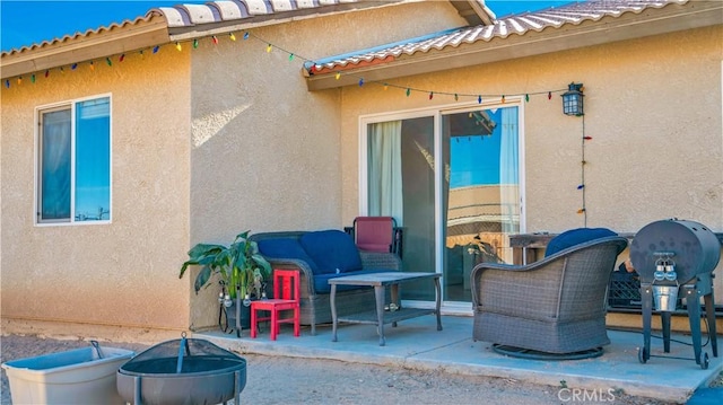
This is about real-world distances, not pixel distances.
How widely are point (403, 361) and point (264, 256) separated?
81.2 inches

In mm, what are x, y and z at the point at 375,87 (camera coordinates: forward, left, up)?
(8242, -164, 1340)

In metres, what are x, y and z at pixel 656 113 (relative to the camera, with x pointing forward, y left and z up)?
(6.45, -2.69, 0.81)

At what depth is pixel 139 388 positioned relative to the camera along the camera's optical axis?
10.9 feet

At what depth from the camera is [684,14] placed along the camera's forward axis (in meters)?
5.78

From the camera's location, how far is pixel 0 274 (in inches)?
327

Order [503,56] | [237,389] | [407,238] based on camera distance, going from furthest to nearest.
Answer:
[407,238], [503,56], [237,389]

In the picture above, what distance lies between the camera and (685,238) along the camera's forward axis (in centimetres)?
474

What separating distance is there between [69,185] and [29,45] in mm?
1534

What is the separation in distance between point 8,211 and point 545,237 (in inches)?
239

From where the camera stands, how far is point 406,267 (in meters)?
8.05

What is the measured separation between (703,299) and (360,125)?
4218 millimetres

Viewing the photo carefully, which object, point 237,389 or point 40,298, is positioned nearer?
point 237,389

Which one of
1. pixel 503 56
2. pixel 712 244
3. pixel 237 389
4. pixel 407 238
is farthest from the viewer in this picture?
pixel 407 238

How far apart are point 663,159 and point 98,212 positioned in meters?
5.57

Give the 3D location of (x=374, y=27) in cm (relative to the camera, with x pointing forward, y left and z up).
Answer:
(916, -17, 226)

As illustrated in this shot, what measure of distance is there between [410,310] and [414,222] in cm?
169

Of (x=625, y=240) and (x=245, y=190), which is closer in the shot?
(x=625, y=240)

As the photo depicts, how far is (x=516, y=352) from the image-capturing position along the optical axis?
525 cm

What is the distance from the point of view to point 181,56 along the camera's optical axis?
671cm

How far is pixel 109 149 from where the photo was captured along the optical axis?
731cm

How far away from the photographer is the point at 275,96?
760cm

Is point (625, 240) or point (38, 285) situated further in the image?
point (38, 285)
